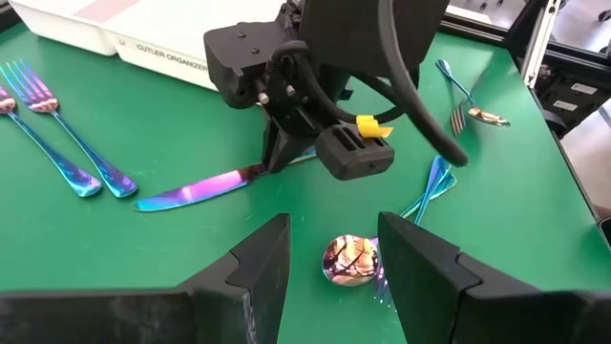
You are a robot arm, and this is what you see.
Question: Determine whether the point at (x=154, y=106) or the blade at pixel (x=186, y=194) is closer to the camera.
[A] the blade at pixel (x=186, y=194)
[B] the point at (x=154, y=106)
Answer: A

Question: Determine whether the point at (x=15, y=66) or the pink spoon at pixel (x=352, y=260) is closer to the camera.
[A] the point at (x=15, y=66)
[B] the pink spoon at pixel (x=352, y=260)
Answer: B

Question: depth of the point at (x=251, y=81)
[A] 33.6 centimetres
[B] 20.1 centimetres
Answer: B

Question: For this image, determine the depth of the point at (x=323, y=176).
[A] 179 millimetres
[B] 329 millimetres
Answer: B

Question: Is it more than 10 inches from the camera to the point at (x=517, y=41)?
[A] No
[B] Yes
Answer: B

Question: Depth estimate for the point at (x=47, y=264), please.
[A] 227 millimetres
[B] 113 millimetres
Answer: A

